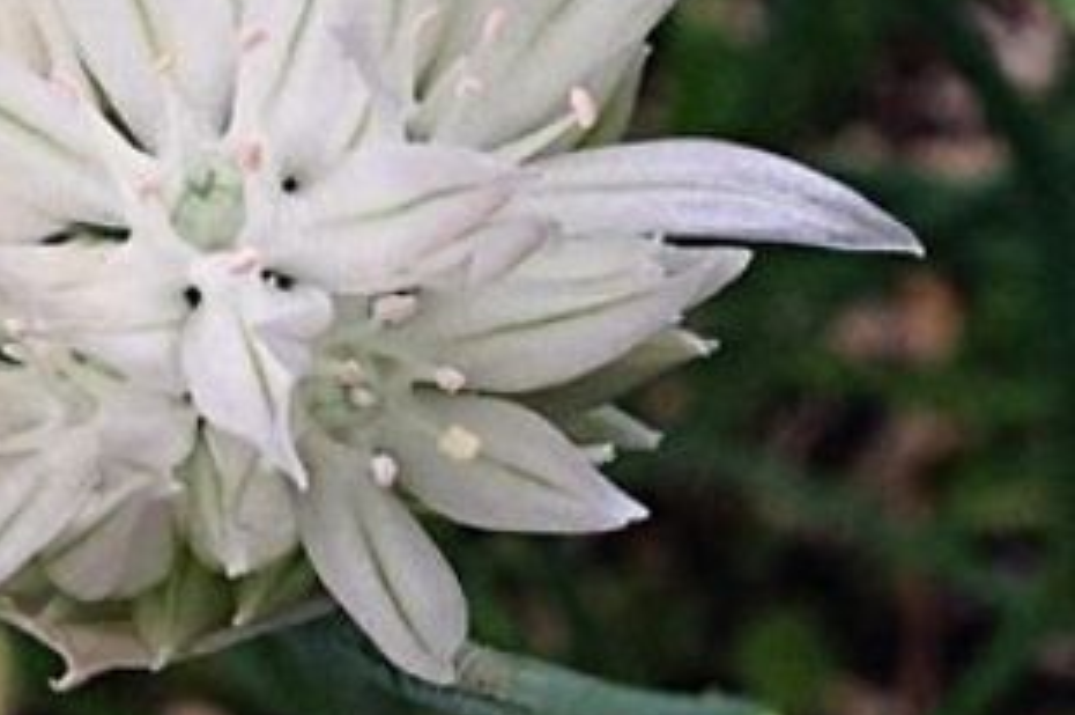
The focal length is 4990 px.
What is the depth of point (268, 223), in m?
0.134
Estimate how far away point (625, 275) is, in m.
0.132
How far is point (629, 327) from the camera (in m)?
0.131
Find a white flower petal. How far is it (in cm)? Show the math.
Position in the image: (712, 196)
Endpoints: (532, 175), (920, 244)
Apparent size = √((920 - 532)² + (244 - 175)²) = 394 px
True size ≈ 1.1 cm
Distance = focal length × true size / apparent size = 4990 × 1.1 / 394 = 13.9 cm
